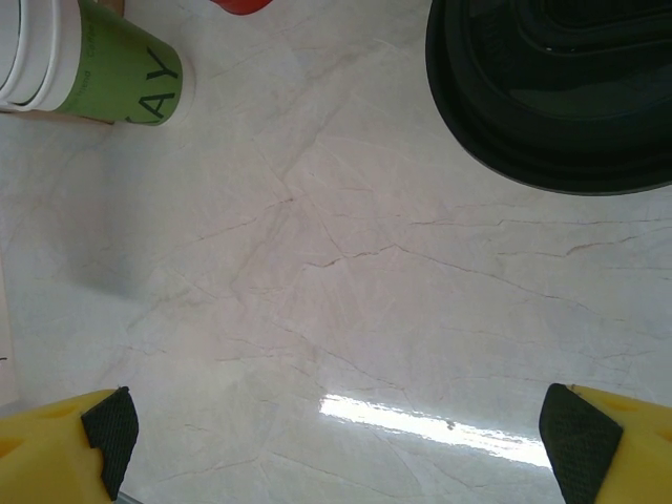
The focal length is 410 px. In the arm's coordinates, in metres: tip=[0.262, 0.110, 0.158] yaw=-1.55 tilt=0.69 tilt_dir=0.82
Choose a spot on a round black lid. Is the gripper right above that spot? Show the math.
Round black lid: pixel (555, 83)
Where the gripper would land: (479, 317)
Gap right in the picture ≈ 0.043 m
Gap up in the picture ≈ 0.073 m
Picture right, in the arm's axes = (cos(yaw), sin(yaw)) = (cos(-1.55), sin(-1.55)) = (0.021, -1.000)
Picture up, in the arm's axes = (-sin(yaw), cos(yaw)) = (1.000, 0.021)
Move = gap right × picture right + gap up × picture up = 0.043 × (0.021, -1.000) + 0.073 × (1.000, 0.021) = (0.074, -0.041) m
Target = tip + move = (0.262, 0.110) + (0.074, -0.041) = (0.336, 0.069) m
Distance to move = √(0.074² + (-0.041)²) = 0.085 m
Lined up (within 0.02 m)? 0.085 ≥ 0.02, so no
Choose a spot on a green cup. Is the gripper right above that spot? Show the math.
Green cup: pixel (131, 78)
Where the gripper would land: (479, 317)
Gap right in the picture ≈ -0.219 m
Gap up in the picture ≈ 0.159 m
Picture right, in the arm's axes = (cos(yaw), sin(yaw)) = (cos(-1.55), sin(-1.55)) = (0.021, -1.000)
Picture up, in the arm's axes = (-sin(yaw), cos(yaw)) = (1.000, 0.021)
Move = gap right × picture right + gap up × picture up = -0.219 × (0.021, -1.000) + 0.159 × (1.000, 0.021) = (0.154, 0.222) m
Target = tip + move = (0.262, 0.110) + (0.154, 0.222) = (0.416, 0.332) m
Distance to move = √(0.154² + 0.222²) = 0.270 m
Lined up (within 0.02 m)? 0.270 ≥ 0.02, so no
